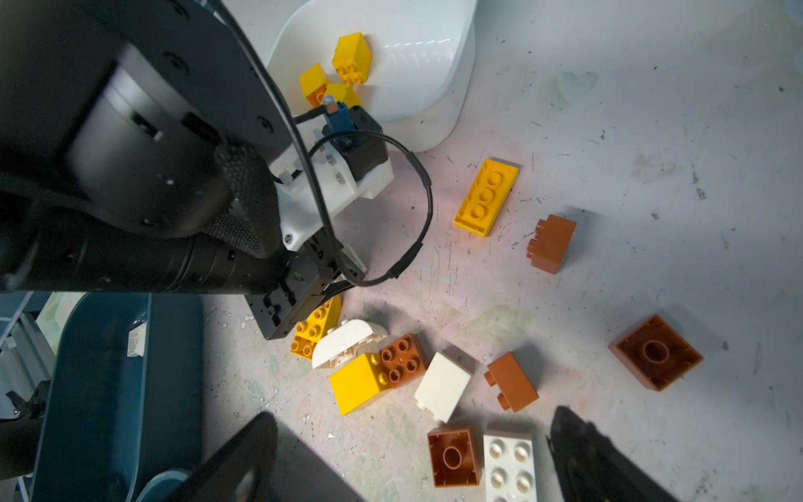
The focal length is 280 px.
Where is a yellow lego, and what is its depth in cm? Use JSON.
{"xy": [481, 208], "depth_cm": 25.3}
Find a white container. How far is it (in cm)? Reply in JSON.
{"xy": [419, 34], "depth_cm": 33.4}
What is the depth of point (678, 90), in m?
0.235
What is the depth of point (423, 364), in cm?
22.9
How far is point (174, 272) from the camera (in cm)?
15.0
